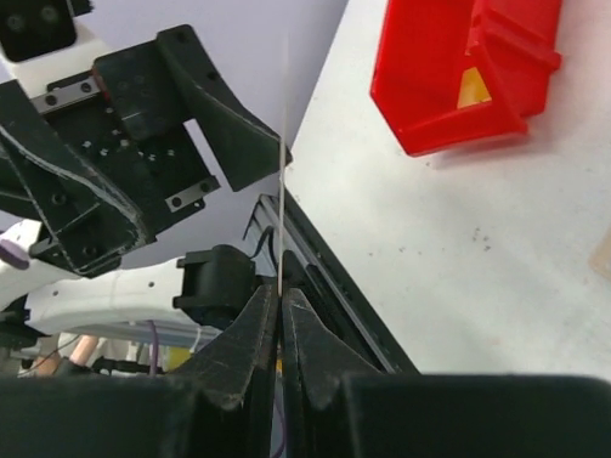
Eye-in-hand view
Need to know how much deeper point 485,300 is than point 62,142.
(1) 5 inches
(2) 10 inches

(1)

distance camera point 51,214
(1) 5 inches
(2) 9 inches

(2)

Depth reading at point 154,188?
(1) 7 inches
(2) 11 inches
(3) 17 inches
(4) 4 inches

(2)

